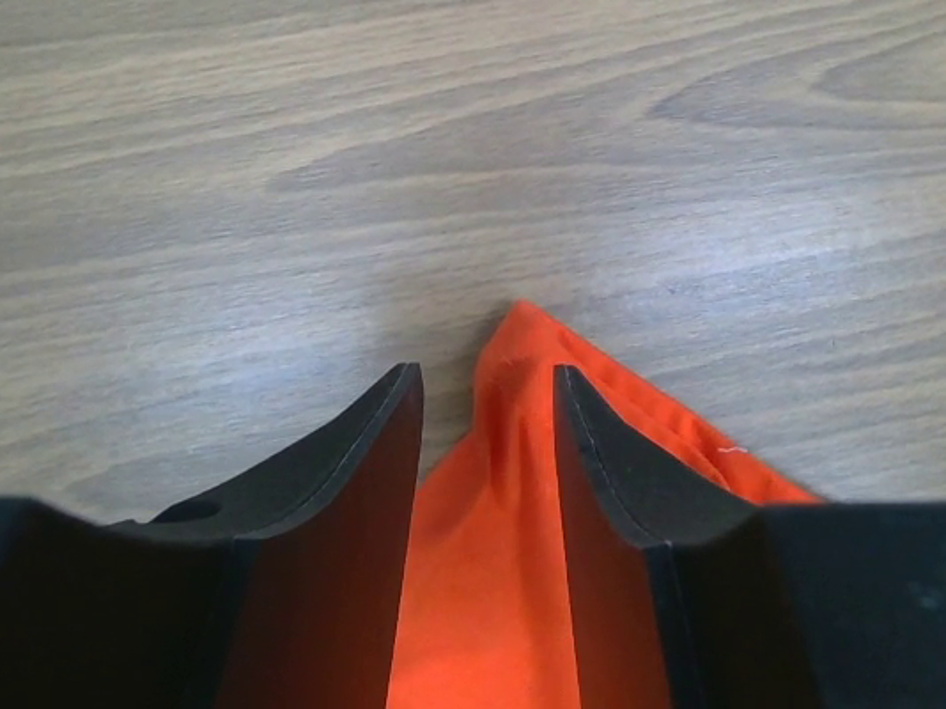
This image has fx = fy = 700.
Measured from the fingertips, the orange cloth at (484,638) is 7.3 centimeters away.
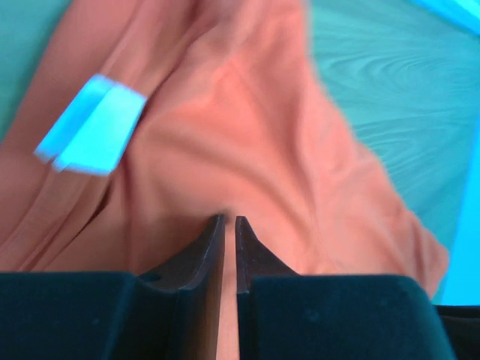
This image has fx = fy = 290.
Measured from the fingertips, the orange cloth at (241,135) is 4.6 centimeters away.
